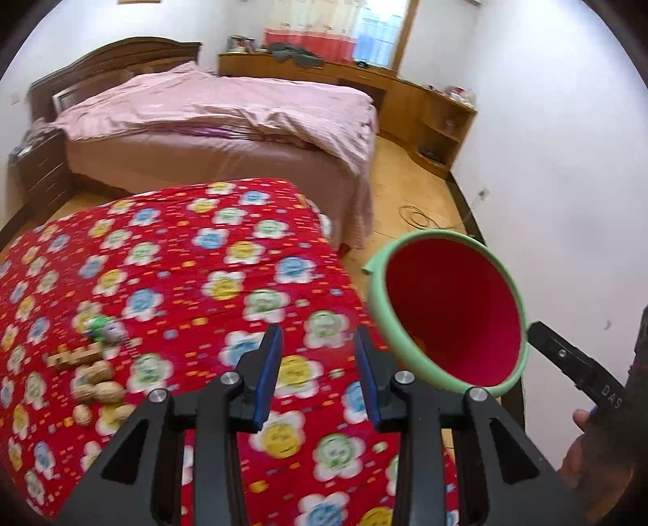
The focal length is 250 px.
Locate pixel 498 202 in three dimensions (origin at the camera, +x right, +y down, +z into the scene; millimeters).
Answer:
(1100, -406, 1220)

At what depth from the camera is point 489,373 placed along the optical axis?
272mm

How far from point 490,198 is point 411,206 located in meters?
0.571

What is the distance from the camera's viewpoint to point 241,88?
129.1 centimetres

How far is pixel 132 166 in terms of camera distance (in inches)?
32.82

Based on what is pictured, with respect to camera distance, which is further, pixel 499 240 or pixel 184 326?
pixel 499 240

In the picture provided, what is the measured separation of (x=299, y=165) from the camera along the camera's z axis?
0.753 metres

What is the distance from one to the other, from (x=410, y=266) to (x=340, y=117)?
737 millimetres

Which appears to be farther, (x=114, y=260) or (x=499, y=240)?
(x=499, y=240)

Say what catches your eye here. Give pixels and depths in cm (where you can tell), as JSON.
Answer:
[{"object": "flowered cover", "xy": [194, 259], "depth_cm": 24.5}, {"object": "peanuts", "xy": [110, 392]}]

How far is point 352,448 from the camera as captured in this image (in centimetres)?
15.0

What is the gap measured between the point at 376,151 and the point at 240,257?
93.17 inches

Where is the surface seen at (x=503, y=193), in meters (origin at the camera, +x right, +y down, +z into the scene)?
(1.115, -0.455, 1.176)

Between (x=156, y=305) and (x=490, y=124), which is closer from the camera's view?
(x=156, y=305)

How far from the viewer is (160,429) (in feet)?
0.159

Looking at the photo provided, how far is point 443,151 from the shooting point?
7.204 feet

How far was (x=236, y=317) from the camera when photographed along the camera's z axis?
210 millimetres

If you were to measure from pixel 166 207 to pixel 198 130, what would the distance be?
0.692 m
